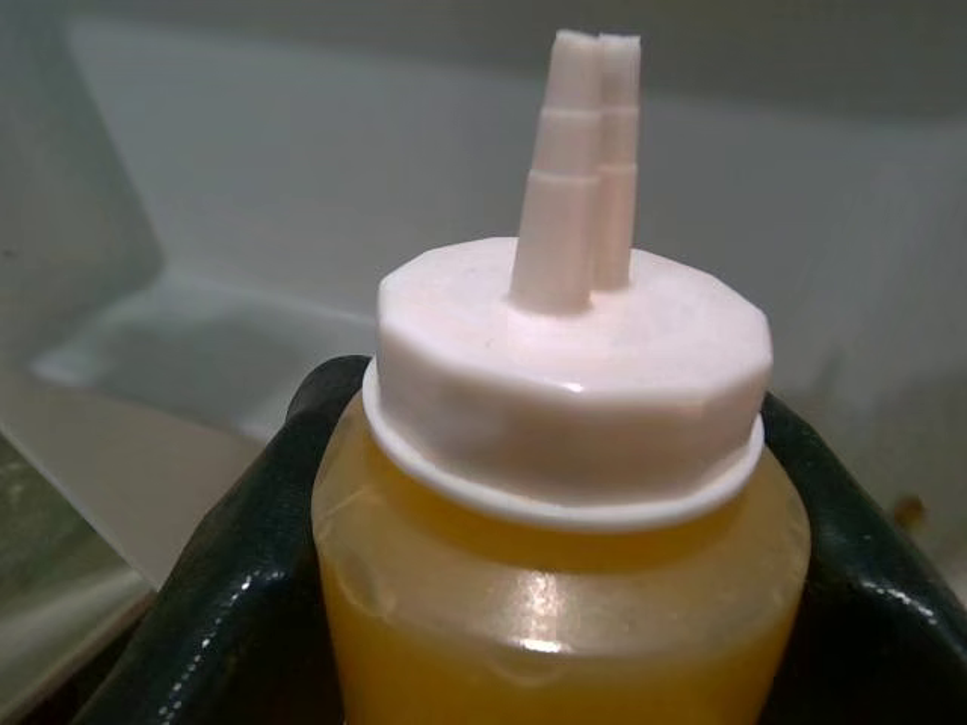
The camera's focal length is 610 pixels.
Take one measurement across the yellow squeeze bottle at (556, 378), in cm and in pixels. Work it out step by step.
True size ≈ 4.0 cm
Edge pixels: (366, 378), (766, 378)
Apparent size = 766 − 366 = 400 px
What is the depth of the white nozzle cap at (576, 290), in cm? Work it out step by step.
True size ≈ 4.5 cm
Edge pixels: (550, 525), (605, 36)
Apparent size = √((605 − 550)² + (525 − 36)²) = 492 px
Distance = focal length × true size ÷ apparent size = 610 × 4.5 ÷ 492 = 5.6 cm
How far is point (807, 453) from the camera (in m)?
0.07
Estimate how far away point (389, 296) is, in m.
0.06
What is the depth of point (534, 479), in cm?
5.4
